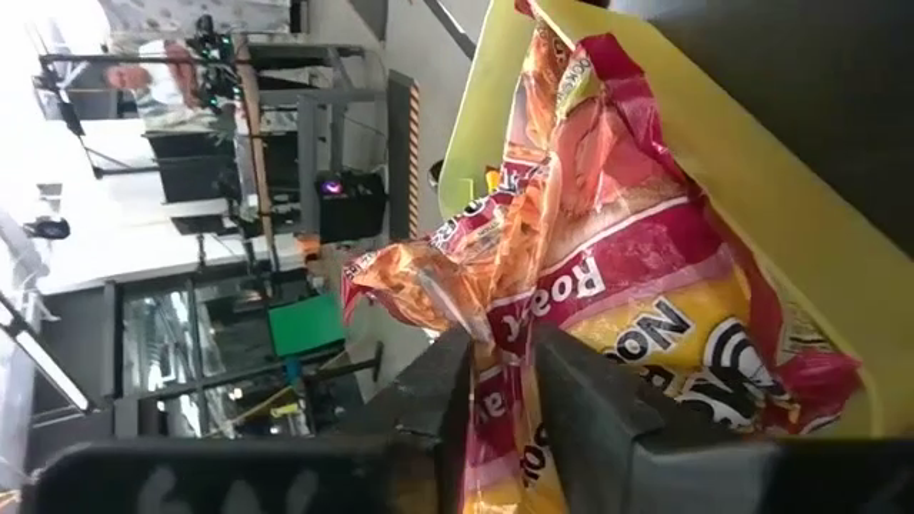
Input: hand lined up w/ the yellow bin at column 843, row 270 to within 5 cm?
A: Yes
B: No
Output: B: No
